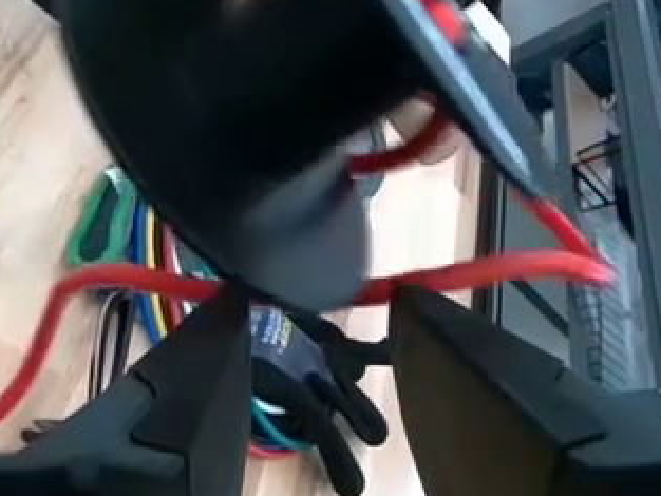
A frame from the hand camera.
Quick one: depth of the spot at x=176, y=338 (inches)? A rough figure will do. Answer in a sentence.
Its depth is about 3 inches.
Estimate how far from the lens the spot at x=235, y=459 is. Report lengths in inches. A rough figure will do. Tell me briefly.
Somewhere near 4 inches.
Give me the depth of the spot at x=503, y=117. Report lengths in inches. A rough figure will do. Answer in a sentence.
It's roughly 4 inches from the lens.
